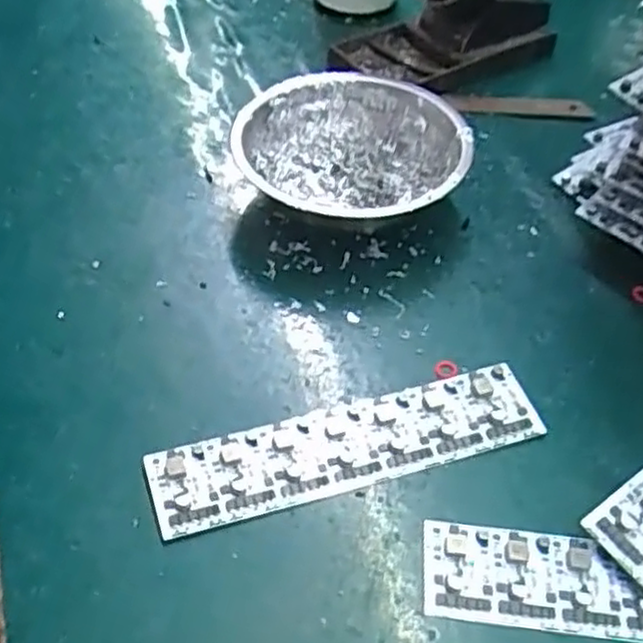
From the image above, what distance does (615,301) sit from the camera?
15.96 inches

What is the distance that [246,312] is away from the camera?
15.08 inches

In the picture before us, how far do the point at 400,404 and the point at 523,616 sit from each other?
0.343 ft

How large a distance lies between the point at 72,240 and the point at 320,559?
225 mm

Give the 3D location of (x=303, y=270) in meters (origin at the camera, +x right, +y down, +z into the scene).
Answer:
(-0.010, -0.027, 0.411)

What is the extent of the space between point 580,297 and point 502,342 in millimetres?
54

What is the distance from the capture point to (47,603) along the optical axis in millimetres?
281

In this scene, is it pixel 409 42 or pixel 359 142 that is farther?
pixel 409 42

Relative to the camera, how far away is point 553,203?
0.45 metres

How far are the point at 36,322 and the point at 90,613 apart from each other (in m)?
0.16

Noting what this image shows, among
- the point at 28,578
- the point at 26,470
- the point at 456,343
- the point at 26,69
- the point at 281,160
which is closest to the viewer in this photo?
the point at 28,578

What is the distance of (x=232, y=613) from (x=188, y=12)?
1.501 ft

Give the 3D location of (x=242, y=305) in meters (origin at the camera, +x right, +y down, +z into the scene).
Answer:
(-0.041, -0.008, 0.388)

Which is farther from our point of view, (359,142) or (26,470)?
(359,142)

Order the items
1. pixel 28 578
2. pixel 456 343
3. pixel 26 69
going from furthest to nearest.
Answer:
1. pixel 26 69
2. pixel 456 343
3. pixel 28 578

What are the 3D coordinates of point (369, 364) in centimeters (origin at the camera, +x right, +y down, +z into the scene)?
(2.3, 2.1, 37.2)

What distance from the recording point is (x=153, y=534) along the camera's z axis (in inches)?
11.96

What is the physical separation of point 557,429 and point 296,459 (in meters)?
0.12

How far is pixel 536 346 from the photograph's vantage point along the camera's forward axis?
38.2cm

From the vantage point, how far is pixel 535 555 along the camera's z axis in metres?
0.31

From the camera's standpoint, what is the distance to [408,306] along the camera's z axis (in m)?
0.40

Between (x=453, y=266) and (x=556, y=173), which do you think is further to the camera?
(x=556, y=173)

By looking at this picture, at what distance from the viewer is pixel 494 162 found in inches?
18.58
